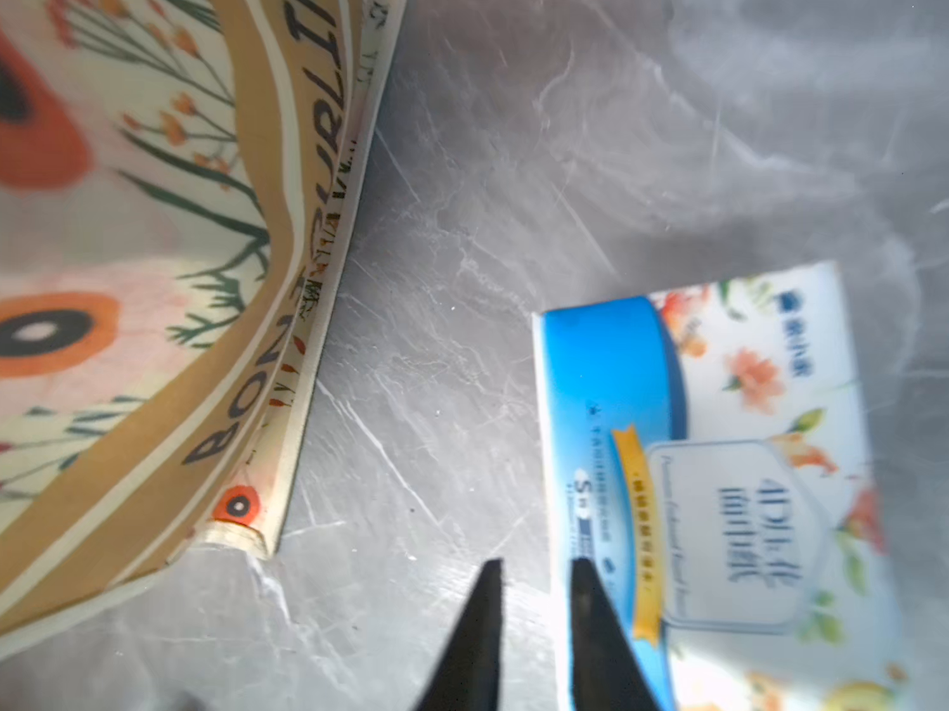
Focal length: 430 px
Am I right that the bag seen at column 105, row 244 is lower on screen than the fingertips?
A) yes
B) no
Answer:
B)
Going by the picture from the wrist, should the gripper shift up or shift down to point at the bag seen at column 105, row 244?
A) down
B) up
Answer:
B)
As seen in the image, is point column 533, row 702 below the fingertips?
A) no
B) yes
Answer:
B)
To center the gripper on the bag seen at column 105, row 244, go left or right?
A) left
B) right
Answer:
A)
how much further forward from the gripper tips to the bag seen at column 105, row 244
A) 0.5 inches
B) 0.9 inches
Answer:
B)
